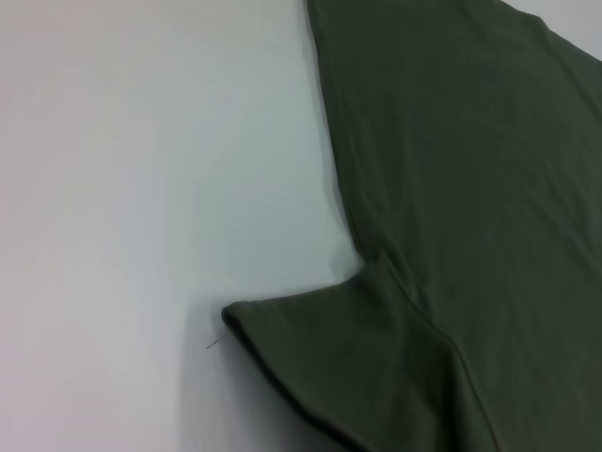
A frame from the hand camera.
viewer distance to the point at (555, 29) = 707 millimetres
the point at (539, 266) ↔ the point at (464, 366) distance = 129 millimetres
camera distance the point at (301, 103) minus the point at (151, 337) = 132 millimetres
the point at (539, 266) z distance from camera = 374 millimetres
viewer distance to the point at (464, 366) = 279 millimetres
